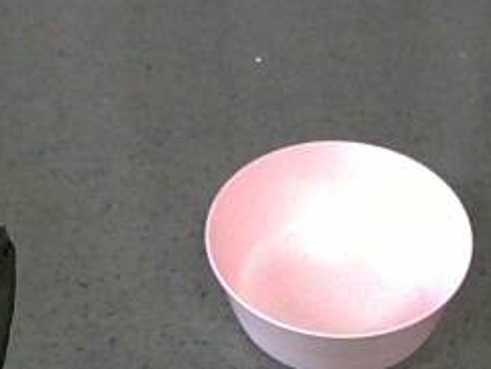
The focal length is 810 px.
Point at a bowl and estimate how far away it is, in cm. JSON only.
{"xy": [339, 241], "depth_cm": 42.1}
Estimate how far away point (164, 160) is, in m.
0.480
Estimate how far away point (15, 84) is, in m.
0.549
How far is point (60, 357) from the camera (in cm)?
36.3
